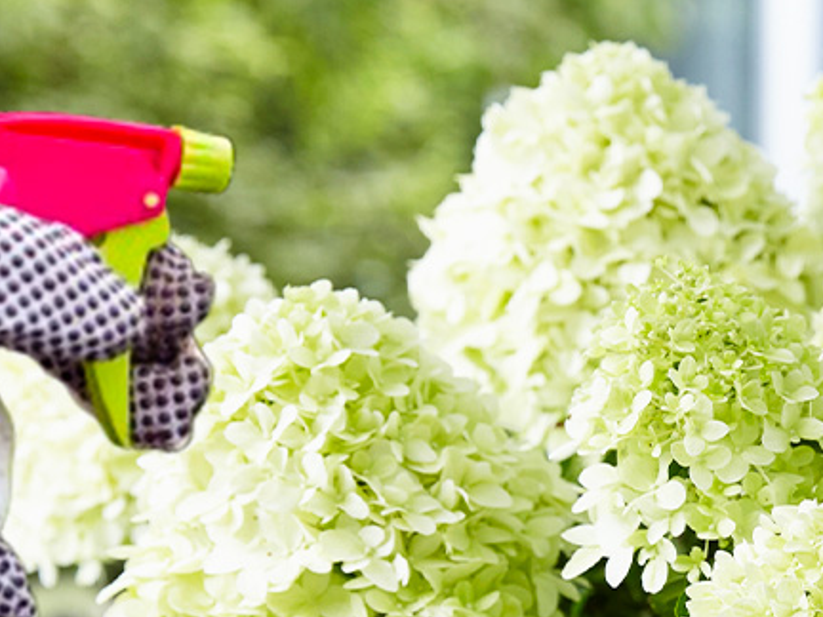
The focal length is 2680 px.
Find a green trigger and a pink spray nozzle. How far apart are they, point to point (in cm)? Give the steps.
Green trigger: pixel (119, 368), depth ≈ 73.5 cm
Pink spray nozzle: pixel (63, 187), depth ≈ 71.6 cm
Offset in the image plane ≈ 4.9 cm
Depth offset = 73.5 - 71.6 = 1.9 cm
Distance = √(offset in the image plane² + depth offset²) = √(4.9² + 1.9²) = 5.3 cm
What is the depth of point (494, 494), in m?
0.751
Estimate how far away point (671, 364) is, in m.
0.716
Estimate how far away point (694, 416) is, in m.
0.709
